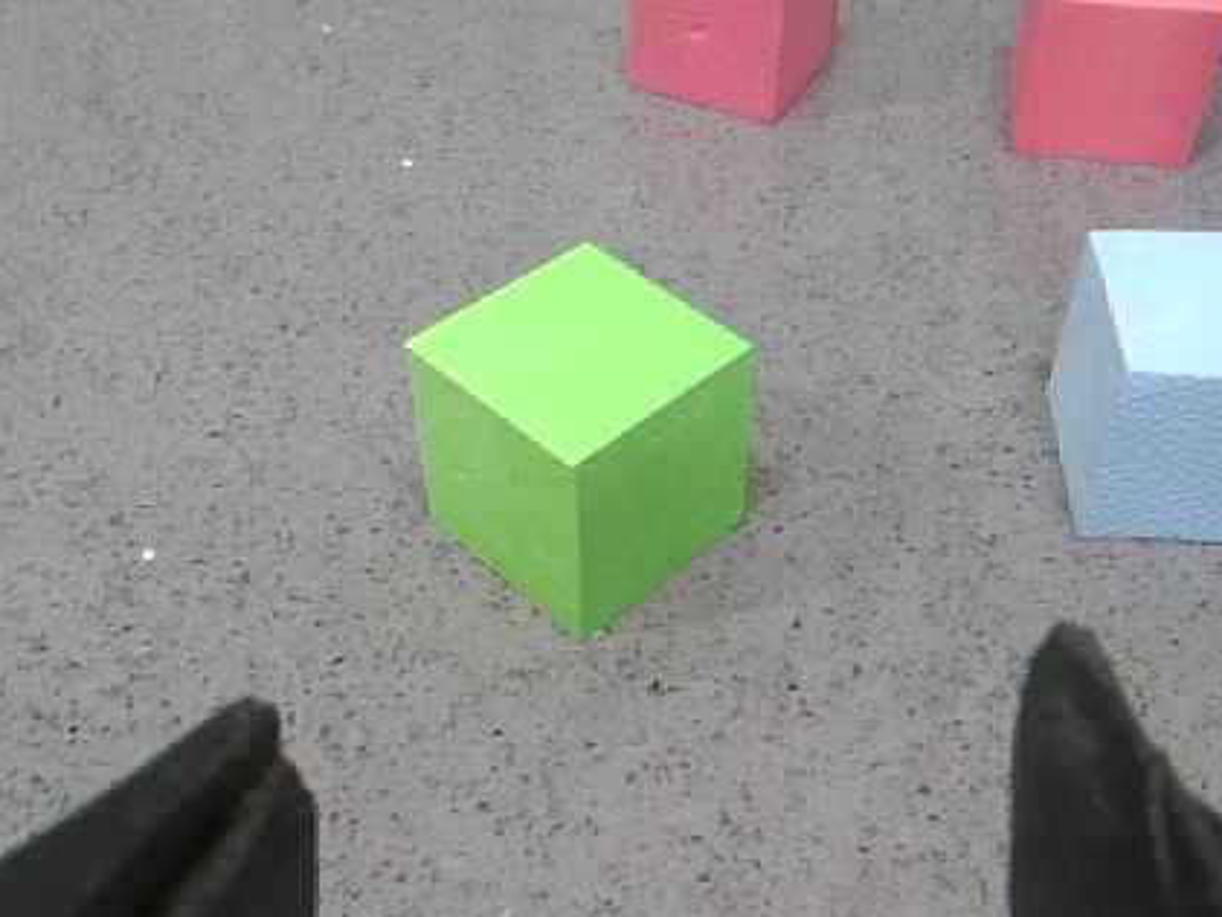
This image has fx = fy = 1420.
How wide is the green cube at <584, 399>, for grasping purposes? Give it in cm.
8.9 cm
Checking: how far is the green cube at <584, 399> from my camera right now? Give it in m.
0.325 m
